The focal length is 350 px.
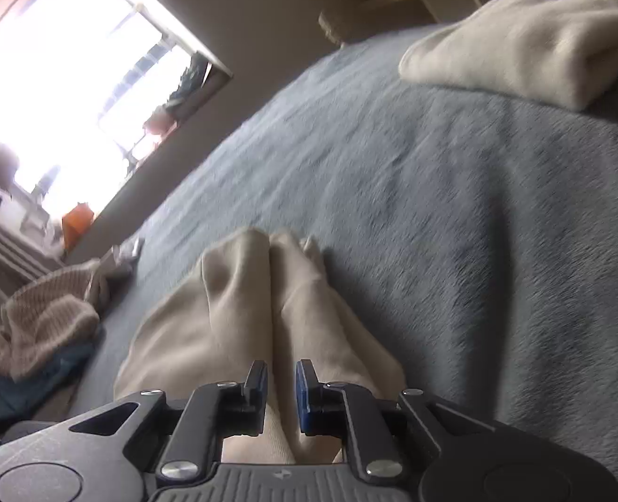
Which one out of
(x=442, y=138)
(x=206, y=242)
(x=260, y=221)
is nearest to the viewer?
(x=442, y=138)

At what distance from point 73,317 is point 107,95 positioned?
6.655 ft

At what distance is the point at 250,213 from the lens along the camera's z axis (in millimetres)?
490

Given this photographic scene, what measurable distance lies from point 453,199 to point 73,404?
67.8cm

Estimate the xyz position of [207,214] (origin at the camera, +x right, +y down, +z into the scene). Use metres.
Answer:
(-0.187, -0.070, 0.630)

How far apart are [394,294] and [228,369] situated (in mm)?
122

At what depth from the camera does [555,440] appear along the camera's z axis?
0.11 metres

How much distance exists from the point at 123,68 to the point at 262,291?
244.3 centimetres

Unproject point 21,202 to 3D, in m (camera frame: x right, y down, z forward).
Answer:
(-2.141, -0.432, 1.968)

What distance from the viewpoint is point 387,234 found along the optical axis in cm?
27.7

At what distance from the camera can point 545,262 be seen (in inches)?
6.74

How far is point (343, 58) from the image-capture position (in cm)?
82.3

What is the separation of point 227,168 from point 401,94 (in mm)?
448

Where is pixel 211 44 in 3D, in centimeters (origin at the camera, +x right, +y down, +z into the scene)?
(-44.7, -102.0, 144.6)

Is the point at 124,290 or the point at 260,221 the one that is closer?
the point at 260,221

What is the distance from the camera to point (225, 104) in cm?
160.2

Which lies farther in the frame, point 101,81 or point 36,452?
point 101,81

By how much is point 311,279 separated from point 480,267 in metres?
0.11

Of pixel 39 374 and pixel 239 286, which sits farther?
pixel 39 374

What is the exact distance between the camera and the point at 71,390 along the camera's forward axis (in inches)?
20.92

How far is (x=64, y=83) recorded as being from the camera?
1818 mm

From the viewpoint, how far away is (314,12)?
1438 mm

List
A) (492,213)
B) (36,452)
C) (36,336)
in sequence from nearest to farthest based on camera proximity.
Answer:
(36,452) < (492,213) < (36,336)
